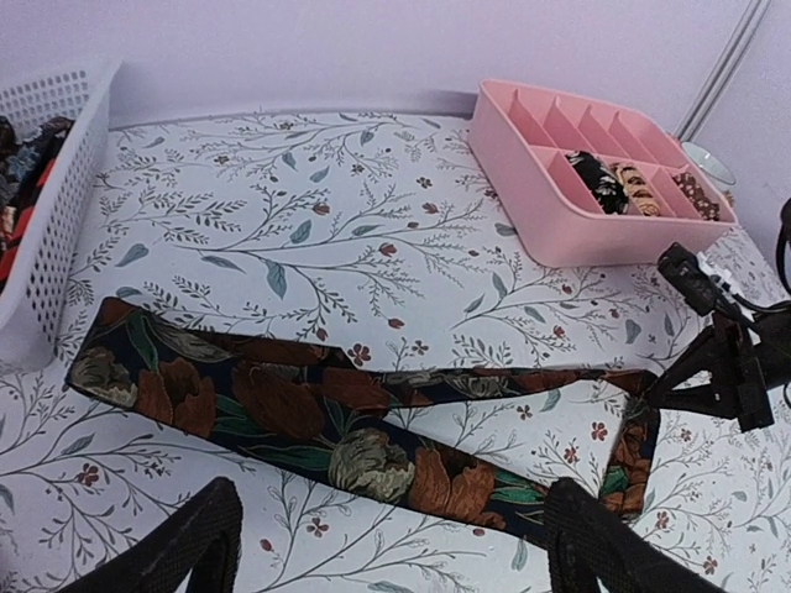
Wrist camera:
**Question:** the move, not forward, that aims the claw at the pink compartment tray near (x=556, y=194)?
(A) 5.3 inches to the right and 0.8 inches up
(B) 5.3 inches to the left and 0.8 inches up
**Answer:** (A) 5.3 inches to the right and 0.8 inches up

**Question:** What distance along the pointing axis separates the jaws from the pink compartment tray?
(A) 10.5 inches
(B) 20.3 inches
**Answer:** (A) 10.5 inches

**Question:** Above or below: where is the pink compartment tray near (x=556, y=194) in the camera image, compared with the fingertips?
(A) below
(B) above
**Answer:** (B) above

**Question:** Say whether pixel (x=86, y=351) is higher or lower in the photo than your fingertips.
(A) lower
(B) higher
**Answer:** (B) higher

